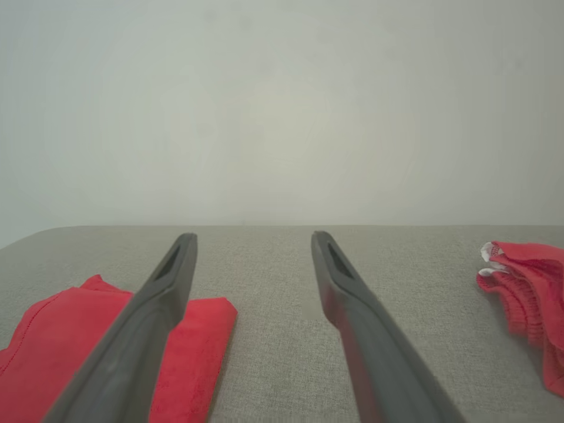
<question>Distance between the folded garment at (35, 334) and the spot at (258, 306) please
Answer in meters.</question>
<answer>about 0.210 m</answer>
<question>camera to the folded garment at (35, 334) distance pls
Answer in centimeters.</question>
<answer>about 24.1 cm</answer>
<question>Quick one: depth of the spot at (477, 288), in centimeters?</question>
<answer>about 28.3 cm</answer>
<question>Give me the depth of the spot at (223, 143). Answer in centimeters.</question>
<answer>about 59.6 cm</answer>
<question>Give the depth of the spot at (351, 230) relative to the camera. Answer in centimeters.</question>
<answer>about 43.5 cm</answer>
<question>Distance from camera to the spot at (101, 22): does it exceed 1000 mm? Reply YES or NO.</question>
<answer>NO</answer>
